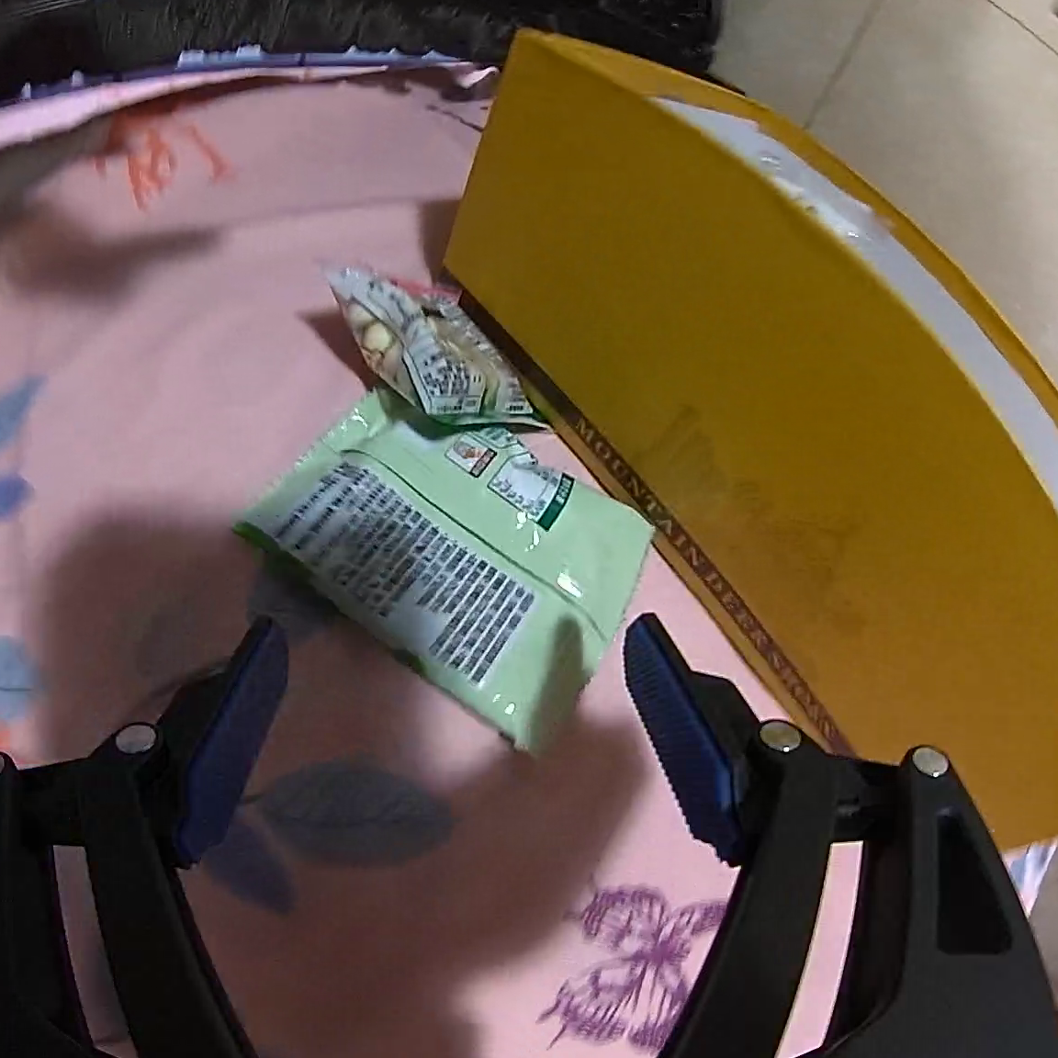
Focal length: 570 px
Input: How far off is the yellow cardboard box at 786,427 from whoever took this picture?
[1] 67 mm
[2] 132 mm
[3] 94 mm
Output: [2] 132 mm
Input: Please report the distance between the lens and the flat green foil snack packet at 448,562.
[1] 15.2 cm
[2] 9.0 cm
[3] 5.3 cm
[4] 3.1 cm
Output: [1] 15.2 cm
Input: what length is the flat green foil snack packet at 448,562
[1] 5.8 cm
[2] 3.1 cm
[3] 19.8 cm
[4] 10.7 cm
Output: [4] 10.7 cm
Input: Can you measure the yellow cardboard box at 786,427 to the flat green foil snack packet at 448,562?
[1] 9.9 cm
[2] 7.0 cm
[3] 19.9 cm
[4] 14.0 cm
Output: [1] 9.9 cm
